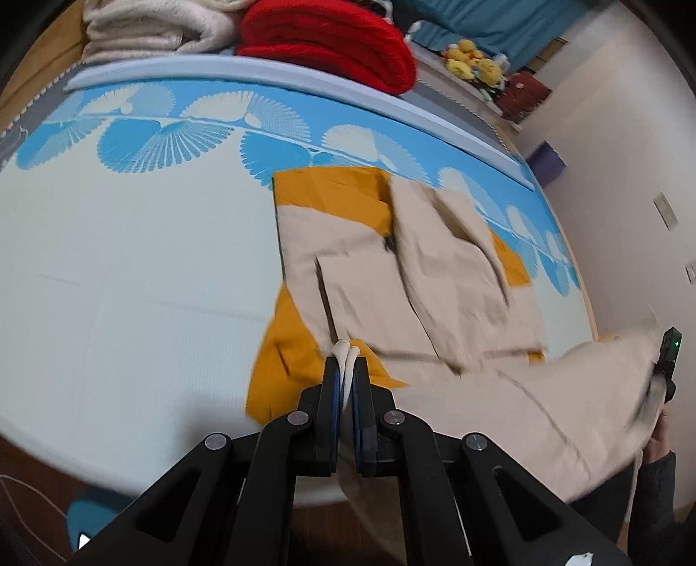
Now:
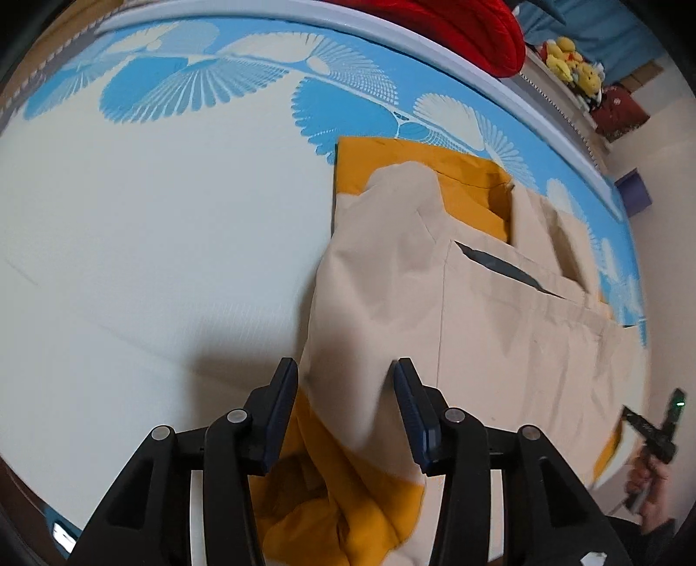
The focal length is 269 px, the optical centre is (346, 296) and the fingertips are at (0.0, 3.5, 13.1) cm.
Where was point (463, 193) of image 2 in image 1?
[358, 193]
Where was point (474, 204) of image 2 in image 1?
[366, 199]
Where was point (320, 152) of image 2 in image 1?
[264, 184]
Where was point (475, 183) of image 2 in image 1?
[367, 185]
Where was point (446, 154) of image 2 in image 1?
[344, 171]
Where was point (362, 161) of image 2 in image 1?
[289, 186]
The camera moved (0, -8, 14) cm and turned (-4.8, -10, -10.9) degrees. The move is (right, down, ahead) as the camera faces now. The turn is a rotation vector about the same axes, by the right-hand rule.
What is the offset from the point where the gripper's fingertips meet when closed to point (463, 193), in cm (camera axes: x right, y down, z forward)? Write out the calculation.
In image 1: (358, 193)
Lens distortion: too large to triangulate
Estimated depth ≈ 25.6 cm
Right of the camera ≈ 12.6 cm
Down from the camera ≈ -11.2 cm
Offset = (right, down, depth) - fingertips = (12.6, -11.2, 25.6) - (0.0, 3.5, 13.1) = (12.6, -14.7, 12.5) cm
Would the fingertips close on that exact spot? no
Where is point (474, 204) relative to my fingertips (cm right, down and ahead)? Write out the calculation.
In image 1: (366, 199)
Lens distortion: too large to triangulate
Estimated depth ≈ 25.5 cm
Right of the camera ≈ 13.8 cm
Down from the camera ≈ -9.9 cm
Offset = (right, down, depth) - fingertips = (13.8, -9.9, 25.5) - (0.0, 3.5, 13.1) = (13.8, -13.4, 12.4) cm
Would the fingertips close on that exact spot? no
